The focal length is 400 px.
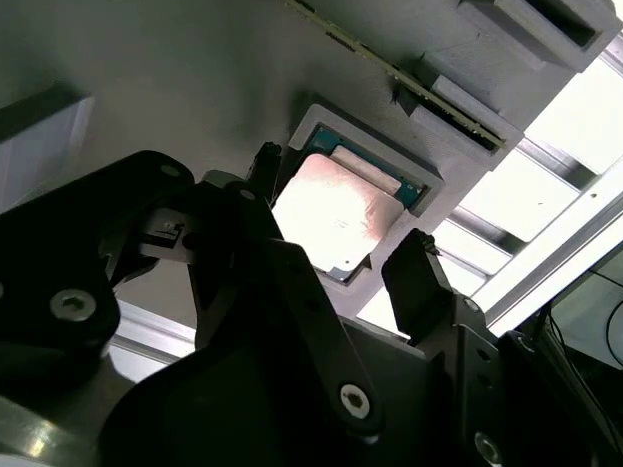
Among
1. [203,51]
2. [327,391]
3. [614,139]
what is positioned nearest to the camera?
[327,391]

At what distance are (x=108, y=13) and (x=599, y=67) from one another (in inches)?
6.68

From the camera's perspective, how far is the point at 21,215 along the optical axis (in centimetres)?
7.3

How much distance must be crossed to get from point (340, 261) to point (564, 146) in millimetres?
101

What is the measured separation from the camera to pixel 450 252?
0.614ft

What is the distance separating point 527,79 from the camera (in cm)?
13.6

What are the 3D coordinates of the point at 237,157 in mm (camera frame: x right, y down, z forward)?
(-29, -29, 154)

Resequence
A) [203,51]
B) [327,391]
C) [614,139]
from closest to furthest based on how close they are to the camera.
[327,391]
[203,51]
[614,139]

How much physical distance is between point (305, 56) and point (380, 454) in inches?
4.69

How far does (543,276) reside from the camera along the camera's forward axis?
0.194 m

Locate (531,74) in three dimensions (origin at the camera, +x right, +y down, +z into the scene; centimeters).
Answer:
(7.6, -5.5, 13.5)

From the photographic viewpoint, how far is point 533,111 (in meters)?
0.143

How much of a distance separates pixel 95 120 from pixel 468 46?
13.5 cm

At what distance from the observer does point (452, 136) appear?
0.124 metres

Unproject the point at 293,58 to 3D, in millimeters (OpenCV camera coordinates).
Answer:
(-6, -59, 134)

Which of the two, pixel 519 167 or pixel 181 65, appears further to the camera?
pixel 519 167

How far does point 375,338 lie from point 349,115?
0.086 metres

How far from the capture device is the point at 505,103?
0.462 ft

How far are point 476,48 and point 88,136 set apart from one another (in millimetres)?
143

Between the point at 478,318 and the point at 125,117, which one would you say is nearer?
the point at 478,318

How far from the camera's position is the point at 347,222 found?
15.2cm

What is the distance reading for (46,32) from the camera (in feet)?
0.428

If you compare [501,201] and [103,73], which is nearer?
[103,73]
